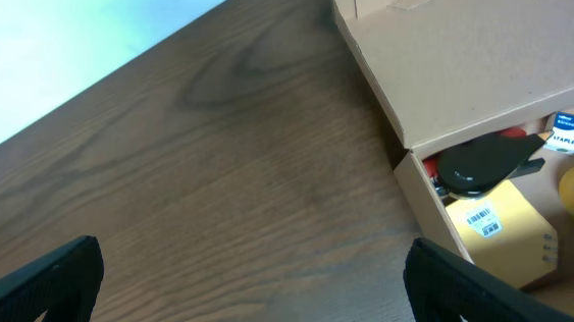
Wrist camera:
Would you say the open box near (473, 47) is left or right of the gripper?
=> Right
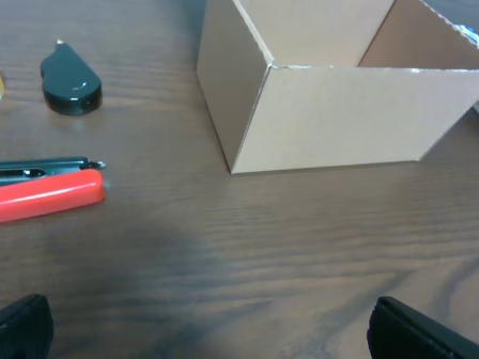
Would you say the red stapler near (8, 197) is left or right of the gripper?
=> Left
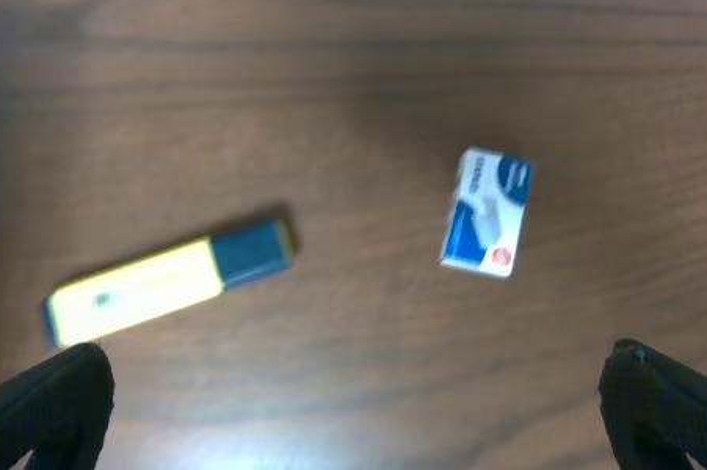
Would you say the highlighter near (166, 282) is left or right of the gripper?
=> Left
